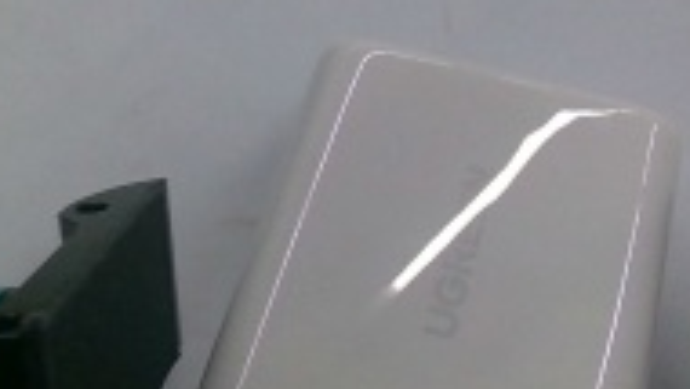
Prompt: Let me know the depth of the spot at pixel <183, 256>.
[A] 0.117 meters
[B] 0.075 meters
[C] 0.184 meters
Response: A

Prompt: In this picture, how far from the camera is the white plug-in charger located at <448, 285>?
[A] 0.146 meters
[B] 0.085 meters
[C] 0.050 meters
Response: B

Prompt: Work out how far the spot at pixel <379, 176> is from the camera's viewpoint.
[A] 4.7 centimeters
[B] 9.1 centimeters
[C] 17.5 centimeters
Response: B

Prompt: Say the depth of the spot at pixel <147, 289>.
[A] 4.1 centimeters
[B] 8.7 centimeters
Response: B

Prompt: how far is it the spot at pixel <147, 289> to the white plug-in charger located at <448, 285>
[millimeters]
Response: 33 millimeters

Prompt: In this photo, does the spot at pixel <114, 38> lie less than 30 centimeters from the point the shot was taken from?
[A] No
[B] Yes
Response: B

